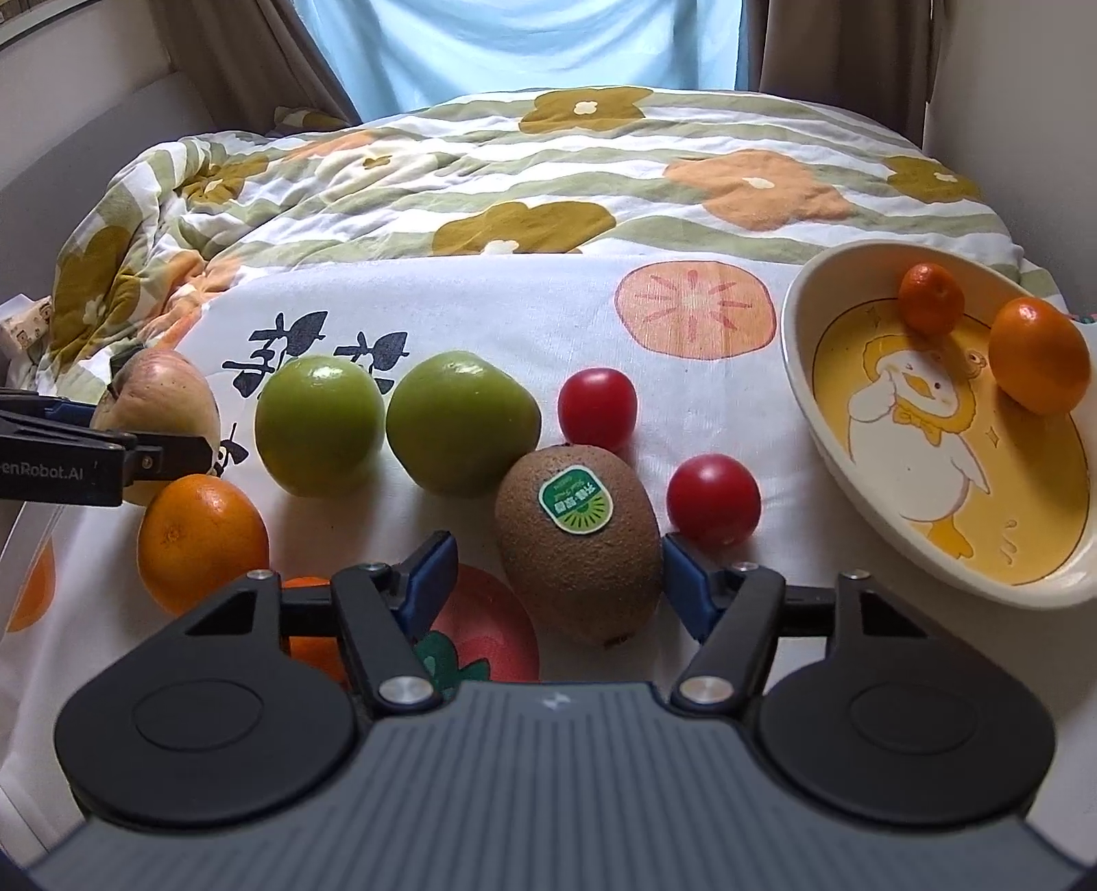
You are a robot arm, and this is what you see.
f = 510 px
Can you estimate how wide the brown kiwi actually is?
My estimate is 4.7 cm.
I'm trying to tell which is farther from the camera, the orange or the white printed cloth.
Farther: the white printed cloth
I'd like the distance from the camera to the brown kiwi.
The brown kiwi sits about 13.9 cm away.
